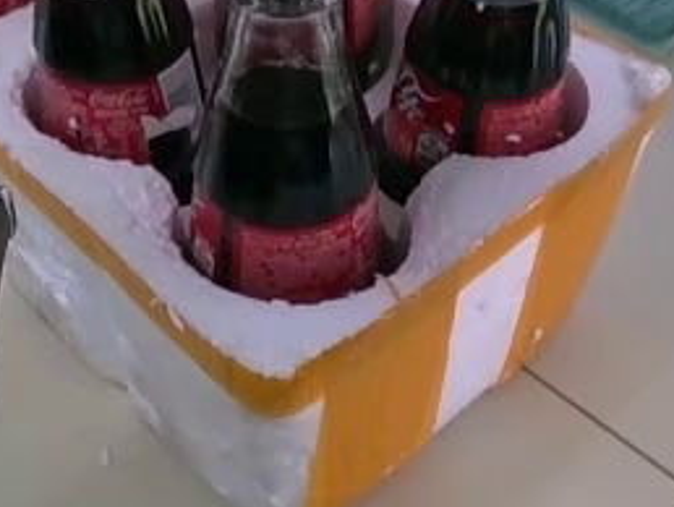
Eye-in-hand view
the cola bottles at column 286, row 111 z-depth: 0.240m
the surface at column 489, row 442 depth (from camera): 0.363m
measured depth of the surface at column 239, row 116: 0.243m
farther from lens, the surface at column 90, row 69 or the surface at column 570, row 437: the surface at column 570, row 437
